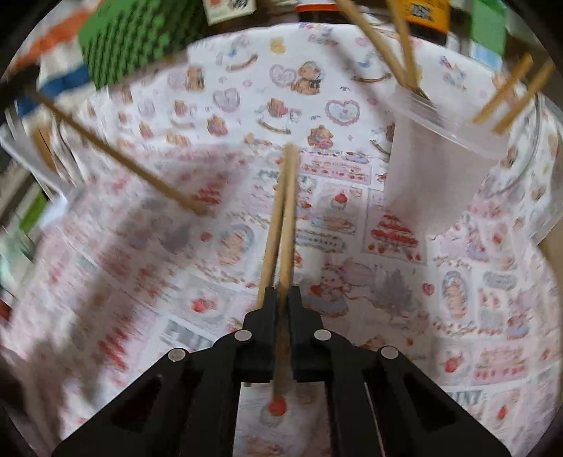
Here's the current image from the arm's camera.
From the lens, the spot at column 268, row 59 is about 6.3in away.
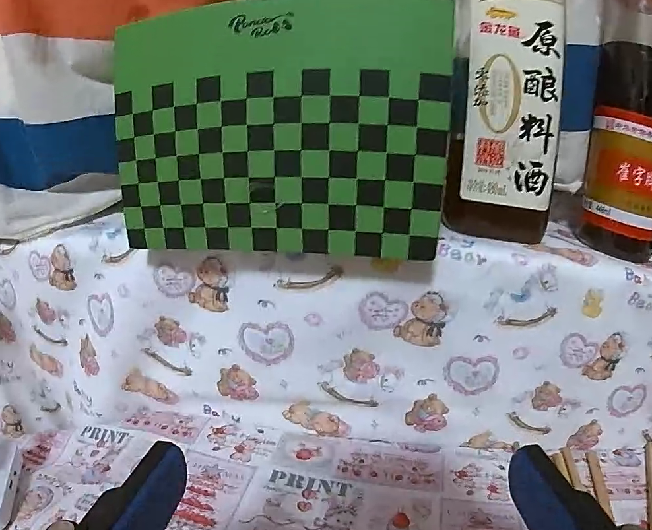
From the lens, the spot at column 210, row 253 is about 9.4in away.
